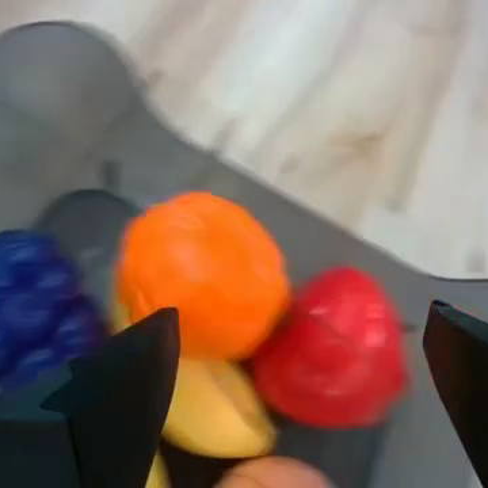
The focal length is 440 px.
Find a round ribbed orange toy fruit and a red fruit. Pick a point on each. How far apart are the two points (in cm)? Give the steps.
Round ribbed orange toy fruit: pixel (202, 262), depth ≈ 12.7 cm
Red fruit: pixel (328, 365), depth ≈ 14.2 cm
Offset in the image plane ≈ 5.1 cm
Depth offset = 14.2 - 12.7 = 1.5 cm
Total distance = √(offset in the image plane² + depth offset²) = √(5.1² + 1.5²) = 5.3 cm
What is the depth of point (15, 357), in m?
0.123
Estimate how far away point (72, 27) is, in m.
0.123
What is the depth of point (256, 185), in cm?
15.6
